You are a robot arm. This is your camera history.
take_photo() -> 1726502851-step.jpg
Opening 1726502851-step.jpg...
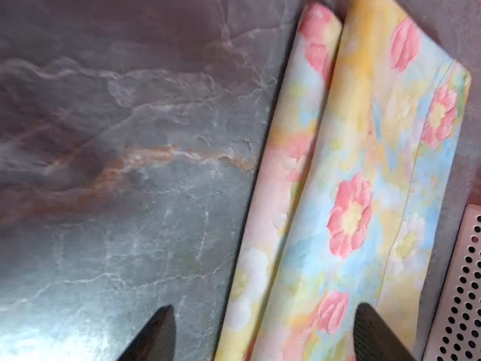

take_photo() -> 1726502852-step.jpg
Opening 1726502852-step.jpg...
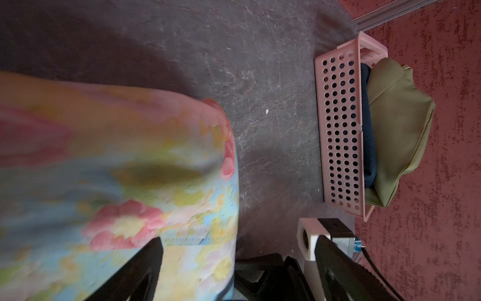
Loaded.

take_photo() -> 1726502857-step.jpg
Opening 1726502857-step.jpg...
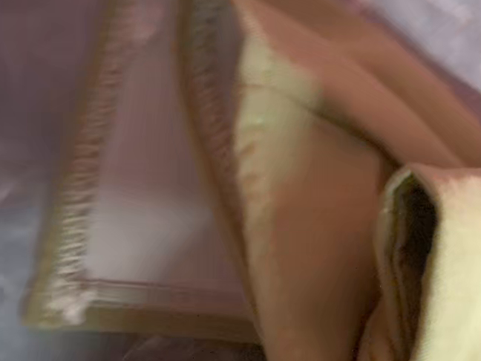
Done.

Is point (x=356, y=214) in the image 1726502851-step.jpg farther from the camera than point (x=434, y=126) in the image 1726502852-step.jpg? nope
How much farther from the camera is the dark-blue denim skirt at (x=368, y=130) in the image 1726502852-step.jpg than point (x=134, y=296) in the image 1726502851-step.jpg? 6.8 in
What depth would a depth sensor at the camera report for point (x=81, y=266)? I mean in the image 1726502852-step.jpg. around 4.0 in
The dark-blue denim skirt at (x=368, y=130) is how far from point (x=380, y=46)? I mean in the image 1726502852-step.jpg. around 8.8 in
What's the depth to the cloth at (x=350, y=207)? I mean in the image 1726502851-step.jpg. around 6.9 in
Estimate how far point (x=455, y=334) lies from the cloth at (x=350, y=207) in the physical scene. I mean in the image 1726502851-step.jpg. around 16.5 in
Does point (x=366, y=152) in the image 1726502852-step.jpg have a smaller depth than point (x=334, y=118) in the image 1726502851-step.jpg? nope
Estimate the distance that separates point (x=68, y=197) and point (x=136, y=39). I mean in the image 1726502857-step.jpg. around 1.8 in
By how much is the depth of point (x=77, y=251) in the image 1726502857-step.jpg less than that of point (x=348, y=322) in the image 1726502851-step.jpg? 2.8 in
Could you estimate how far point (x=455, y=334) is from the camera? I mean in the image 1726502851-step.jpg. around 17.7 in
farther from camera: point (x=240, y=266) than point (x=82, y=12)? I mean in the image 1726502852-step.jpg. yep
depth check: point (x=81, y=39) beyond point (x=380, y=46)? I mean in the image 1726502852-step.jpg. nope
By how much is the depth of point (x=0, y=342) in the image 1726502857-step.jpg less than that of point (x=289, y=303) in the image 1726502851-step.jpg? 0.9 in
